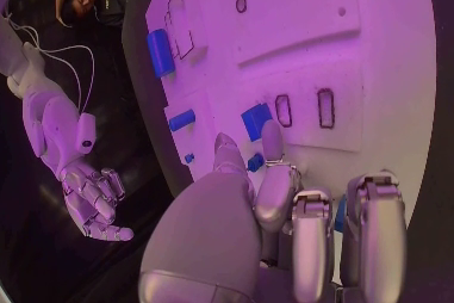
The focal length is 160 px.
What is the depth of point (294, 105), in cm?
12.5
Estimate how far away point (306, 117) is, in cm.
12.3
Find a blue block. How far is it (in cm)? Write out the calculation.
Pixel: (254, 118)
Edges: (245, 127), (271, 116)
Apparent size = √((271 − 245)² + (127 − 116)²) = 28 px
Actual size ≈ 2.5 cm
Distance = focal length × actual size ÷ apparent size = 160 × 2.5 ÷ 28 = 14.3 cm
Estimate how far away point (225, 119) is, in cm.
20.0
